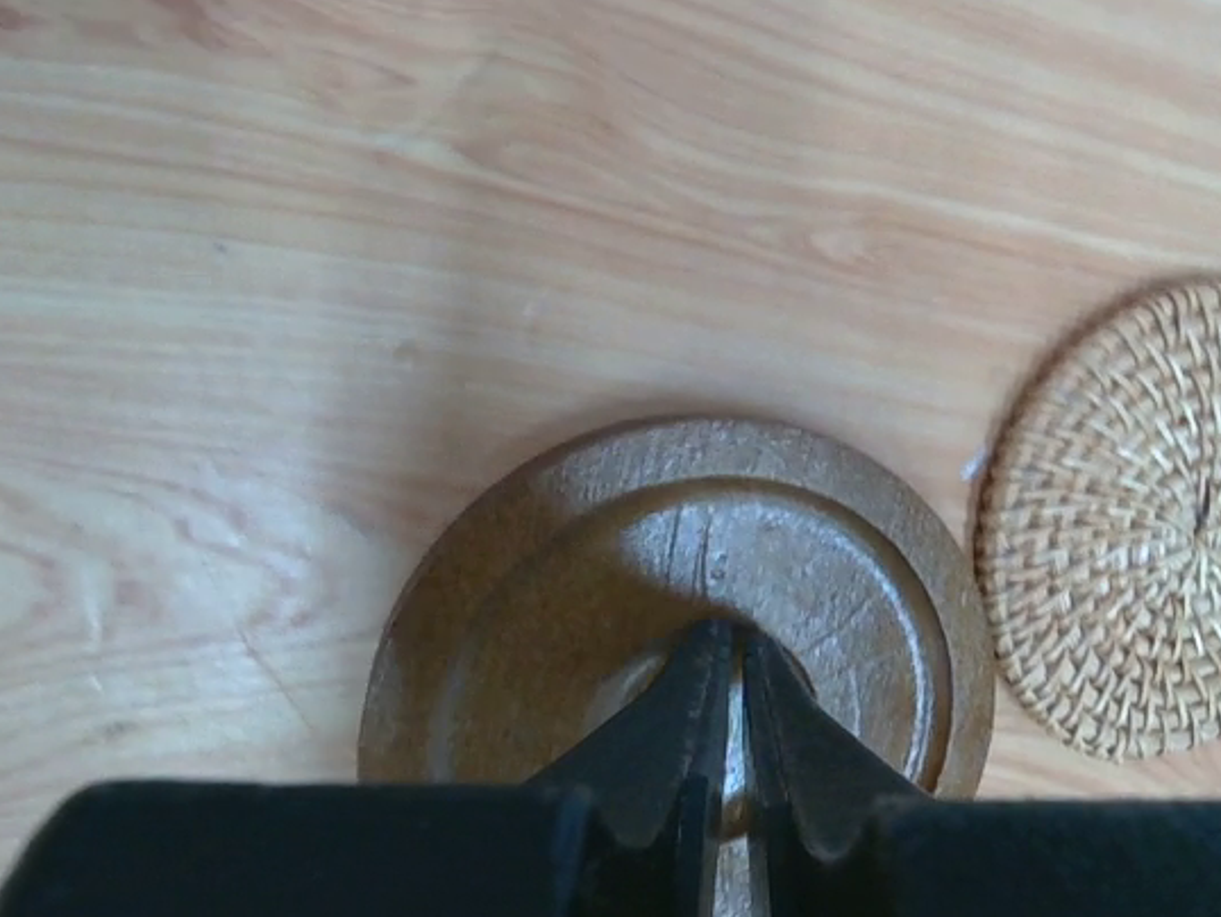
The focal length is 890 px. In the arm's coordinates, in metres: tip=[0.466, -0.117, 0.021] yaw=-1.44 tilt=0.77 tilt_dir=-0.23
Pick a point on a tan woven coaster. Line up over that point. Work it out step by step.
Tan woven coaster: at (1181, 505)
Going straight down, the gripper lands at: (720, 639)
Offset right in the picture ≈ 0.098 m
Offset up in the picture ≈ 0.021 m
Picture right, in the arm's axes = (cos(yaw), sin(yaw)) = (cos(-1.44), sin(-1.44)) = (0.130, -0.991)
Picture up, in the arm's axes = (-sin(yaw), cos(yaw)) = (0.991, 0.130)
Move = offset right × picture right + offset up × picture up = 0.098 × (0.130, -0.991) + 0.021 × (0.991, 0.130) = (0.034, -0.094) m
Goal = tip + move = (0.466, -0.117) + (0.034, -0.094) = (0.500, -0.211) m
Distance to move = √(0.034² + (-0.094)²) = 0.100 m
Lined up before the move (within 0.02 m)? 0.100 ≥ 0.02, so no
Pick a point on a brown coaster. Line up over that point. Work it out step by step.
Brown coaster: at (534, 618)
Going straight down, the gripper lands at: (720, 639)
Offset right in the picture ≈ -0.032 m
Offset up in the picture ≈ 0.007 m
Picture right, in the arm's axes = (cos(yaw), sin(yaw)) = (cos(-1.44), sin(-1.44)) = (0.130, -0.991)
Picture up, in the arm's axes = (-sin(yaw), cos(yaw)) = (0.991, 0.130)
Move = offset right × picture right + offset up × picture up = -0.032 × (0.130, -0.991) + 0.007 × (0.991, 0.130) = (0.003, 0.033) m
Goal = tip + move = (0.466, -0.117) + (0.003, 0.033) = (0.469, -0.084) m
Distance to move = √(0.003² + 0.033²) = 0.033 m
Lined up before the move (within 0.02 m)? 0.033 ≥ 0.02, so no
